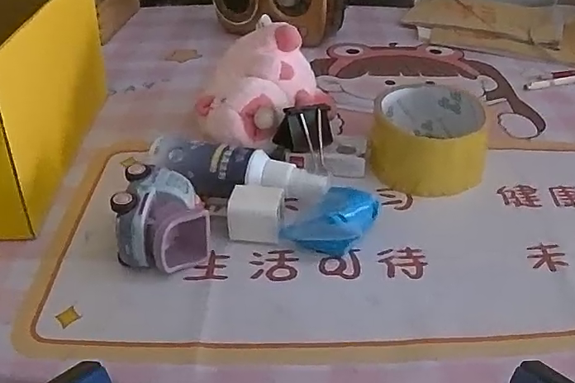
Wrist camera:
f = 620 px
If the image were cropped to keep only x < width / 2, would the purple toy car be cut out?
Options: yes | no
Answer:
no
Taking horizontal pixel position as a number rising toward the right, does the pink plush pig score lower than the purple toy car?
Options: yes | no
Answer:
no
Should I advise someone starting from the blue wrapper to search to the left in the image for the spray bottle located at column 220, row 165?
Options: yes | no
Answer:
yes
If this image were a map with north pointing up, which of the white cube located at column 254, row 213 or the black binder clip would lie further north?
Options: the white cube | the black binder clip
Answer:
the black binder clip
